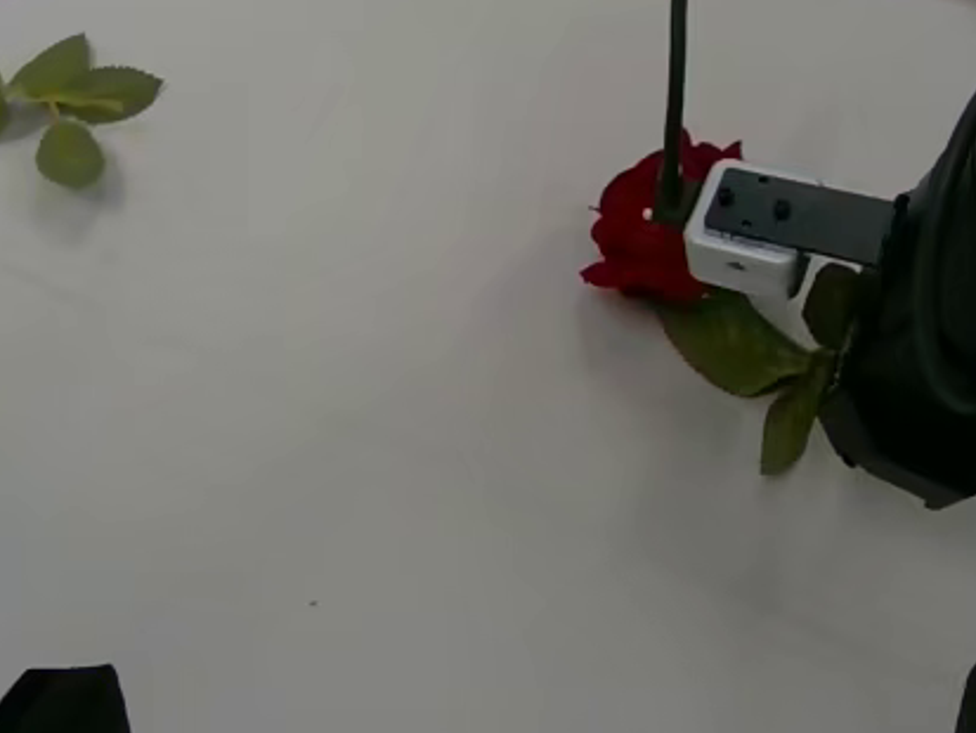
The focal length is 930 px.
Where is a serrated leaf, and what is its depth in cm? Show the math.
Position in the image: (76, 157)
Endpoints: (40, 142), (101, 167)
Size in pixels = √((101 − 40)² + (167 − 142)²) = 66 px
Real size ≈ 3.0 cm
Distance = focal length × real size / size in pixels = 930 × 3.0 / 66 = 42.3 cm
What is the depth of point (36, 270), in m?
0.390
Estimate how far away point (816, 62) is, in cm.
54.6
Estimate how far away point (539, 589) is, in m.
0.336
